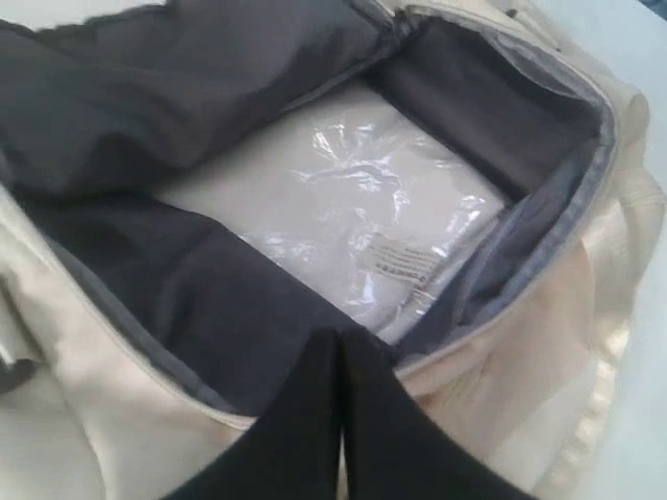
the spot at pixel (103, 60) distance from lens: 350 millimetres
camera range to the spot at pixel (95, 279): 201 millimetres
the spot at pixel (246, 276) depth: 270 millimetres
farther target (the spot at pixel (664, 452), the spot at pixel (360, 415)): the spot at pixel (664, 452)
